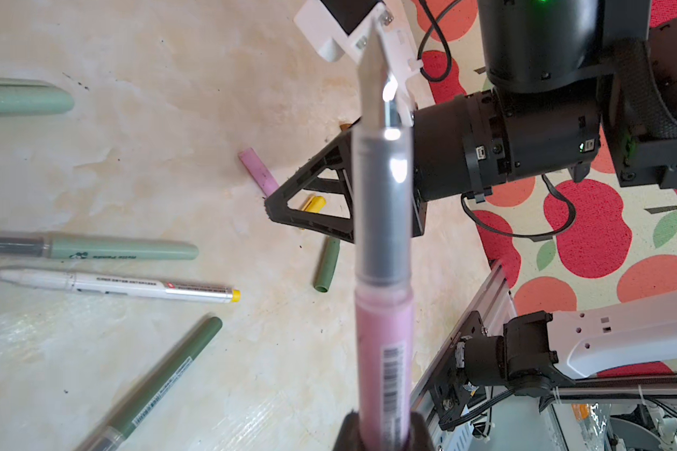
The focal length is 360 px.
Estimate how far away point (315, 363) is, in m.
0.325
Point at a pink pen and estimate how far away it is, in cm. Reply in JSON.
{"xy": [383, 145], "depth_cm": 5.7}
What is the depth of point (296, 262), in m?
0.337
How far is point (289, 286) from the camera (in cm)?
32.3
